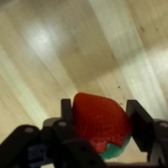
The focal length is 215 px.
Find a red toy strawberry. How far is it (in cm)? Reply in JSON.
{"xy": [97, 122], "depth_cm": 14.5}
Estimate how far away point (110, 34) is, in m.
0.193
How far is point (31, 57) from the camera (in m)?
0.231
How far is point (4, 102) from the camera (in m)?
0.280
